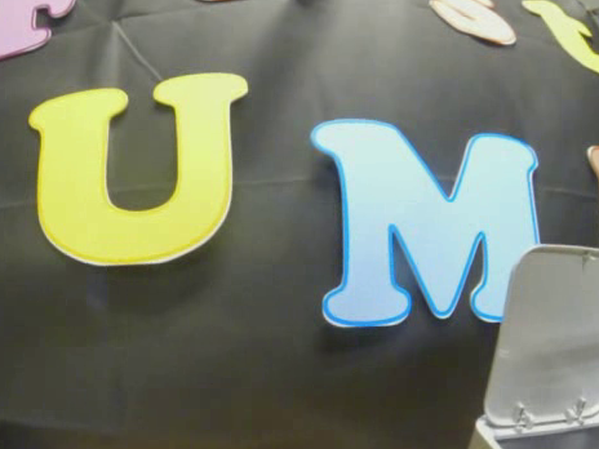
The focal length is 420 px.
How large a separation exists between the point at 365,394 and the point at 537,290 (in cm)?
32.2

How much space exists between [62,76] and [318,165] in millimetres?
466

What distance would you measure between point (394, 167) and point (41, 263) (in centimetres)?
54.6

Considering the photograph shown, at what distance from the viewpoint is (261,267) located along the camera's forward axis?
574 millimetres

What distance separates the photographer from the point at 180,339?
1.749 feet

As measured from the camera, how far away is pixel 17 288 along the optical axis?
510mm

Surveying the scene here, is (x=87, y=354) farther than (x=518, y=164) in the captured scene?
No

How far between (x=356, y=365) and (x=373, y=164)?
0.331 m

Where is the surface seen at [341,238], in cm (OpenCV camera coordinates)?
(6.2, 2.1, 60.7)

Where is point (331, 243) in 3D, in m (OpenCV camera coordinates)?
(0.046, 0.029, 0.602)

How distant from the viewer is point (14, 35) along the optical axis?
60.9 centimetres

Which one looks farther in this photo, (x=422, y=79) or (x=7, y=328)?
(x=422, y=79)

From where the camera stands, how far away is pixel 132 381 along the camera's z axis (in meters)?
0.512

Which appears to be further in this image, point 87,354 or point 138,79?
point 138,79

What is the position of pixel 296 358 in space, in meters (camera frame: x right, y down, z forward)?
(0.000, 0.211, 0.555)

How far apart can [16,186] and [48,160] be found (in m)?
0.072

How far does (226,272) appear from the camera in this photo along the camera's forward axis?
1.848 feet

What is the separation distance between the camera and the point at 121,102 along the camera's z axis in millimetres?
602

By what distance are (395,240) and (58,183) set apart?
502 millimetres

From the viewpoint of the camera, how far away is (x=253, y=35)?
2.186ft

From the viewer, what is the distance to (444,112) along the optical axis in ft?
2.083
